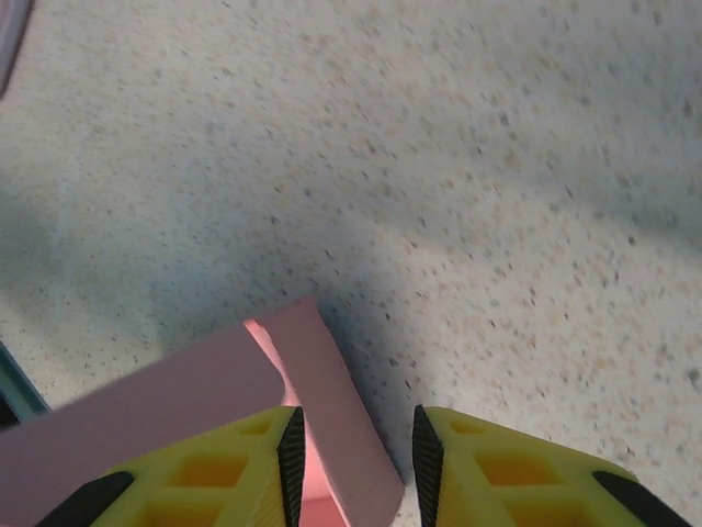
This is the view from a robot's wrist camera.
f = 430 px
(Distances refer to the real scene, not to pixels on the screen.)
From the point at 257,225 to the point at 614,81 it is 0.174 m.
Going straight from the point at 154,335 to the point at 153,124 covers 0.139 m.
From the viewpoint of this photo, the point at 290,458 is 0.077 m away.
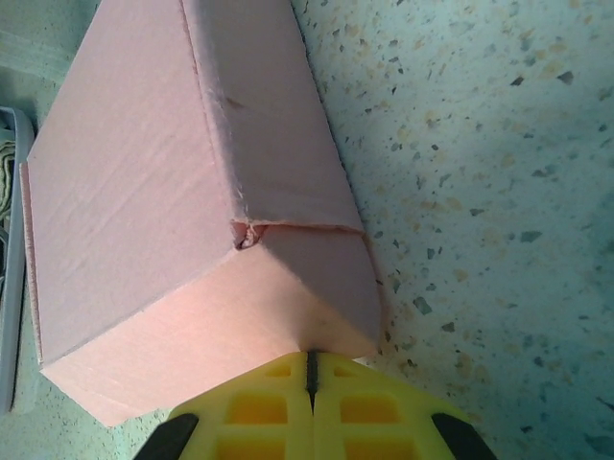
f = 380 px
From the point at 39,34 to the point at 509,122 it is 0.409 m.
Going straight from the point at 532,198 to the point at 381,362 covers 0.053 m.
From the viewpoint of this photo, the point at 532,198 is 0.075 m away.
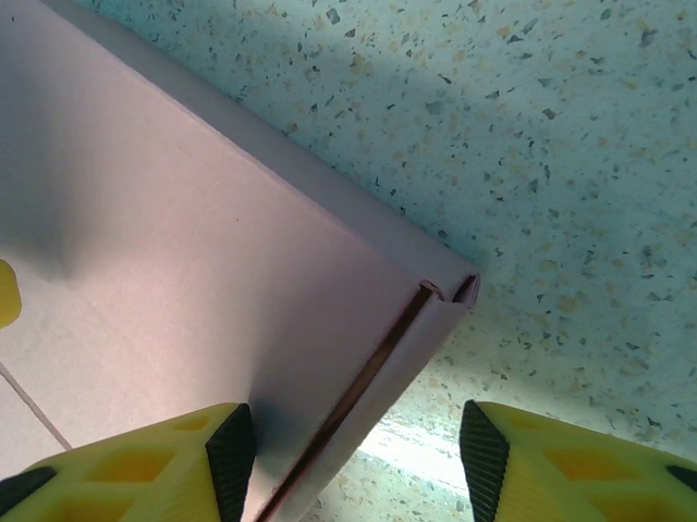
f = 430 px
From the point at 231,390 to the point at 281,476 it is 0.022 m.
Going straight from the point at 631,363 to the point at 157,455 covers 0.101 m.
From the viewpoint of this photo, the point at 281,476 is 0.095 m away.
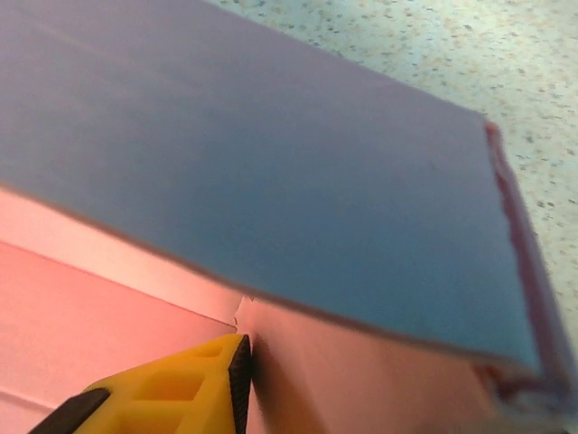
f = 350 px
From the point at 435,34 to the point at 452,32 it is 0.012 m.
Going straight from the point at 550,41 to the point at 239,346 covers 0.253 m.
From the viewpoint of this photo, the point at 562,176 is 0.190 m away.
